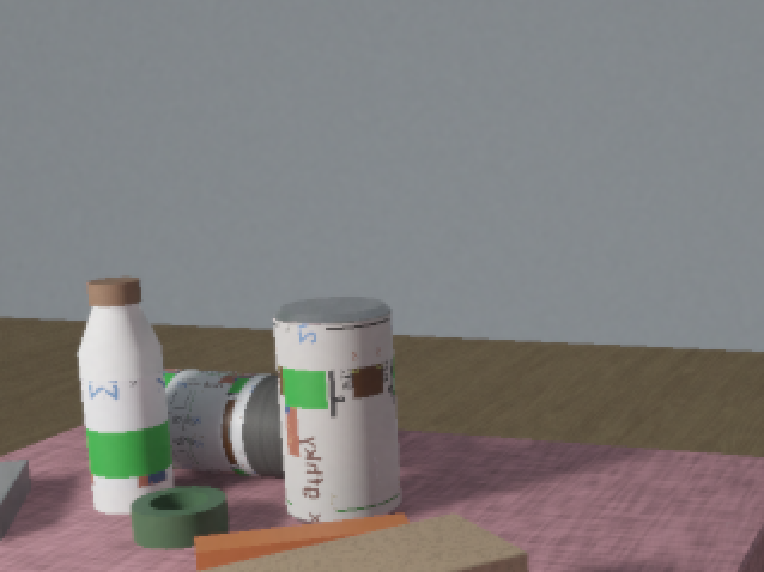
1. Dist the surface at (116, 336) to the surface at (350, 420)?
15.1 cm.
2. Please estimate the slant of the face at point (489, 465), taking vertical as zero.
90 degrees.
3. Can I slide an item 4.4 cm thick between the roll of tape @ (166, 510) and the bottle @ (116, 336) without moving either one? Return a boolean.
False
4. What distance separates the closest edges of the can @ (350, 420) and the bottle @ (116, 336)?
7.8 cm.
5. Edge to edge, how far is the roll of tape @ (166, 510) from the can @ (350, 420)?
3.4 cm.
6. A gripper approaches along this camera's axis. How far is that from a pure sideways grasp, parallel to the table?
9 degrees.
